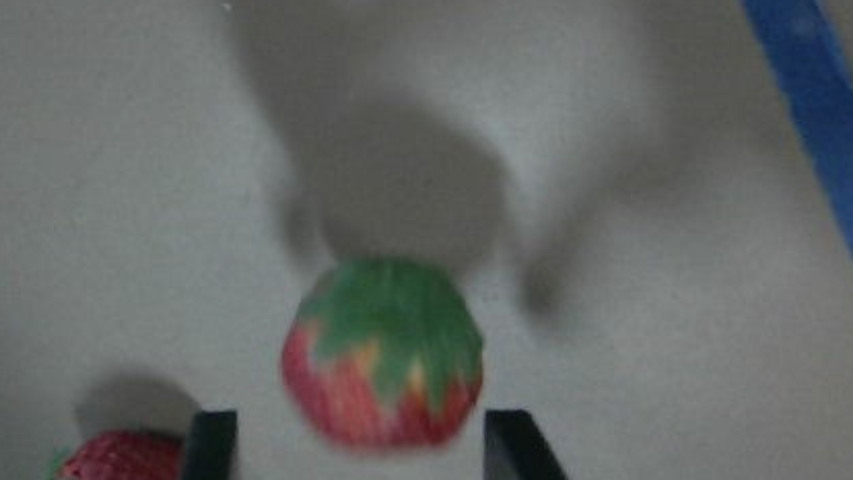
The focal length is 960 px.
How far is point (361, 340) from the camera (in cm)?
14.8
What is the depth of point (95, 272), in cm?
18.7
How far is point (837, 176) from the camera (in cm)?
14.6
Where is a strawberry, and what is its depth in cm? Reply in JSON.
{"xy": [382, 347], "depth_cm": 14.8}
